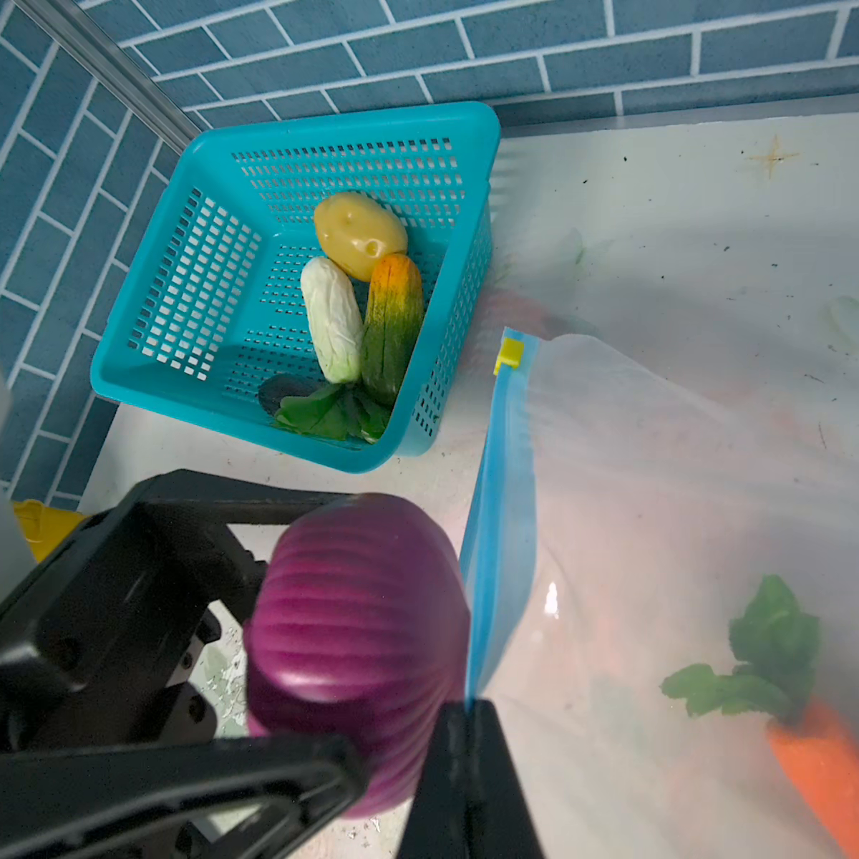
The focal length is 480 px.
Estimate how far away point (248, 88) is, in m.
0.56
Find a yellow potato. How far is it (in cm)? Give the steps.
Location: (361, 230)
Edges: (331, 197), (379, 260)
Size in the image = √((379 − 331)² + (260 − 197)²) = 79 px
Physical size ≈ 6.9 cm
Depth = focal length × physical size / size in the image = 480 × 6.9 / 79 = 41.9 cm
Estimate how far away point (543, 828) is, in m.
0.30
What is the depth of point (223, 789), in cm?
8.5
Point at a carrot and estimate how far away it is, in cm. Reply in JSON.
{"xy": [829, 771], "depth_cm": 25.1}
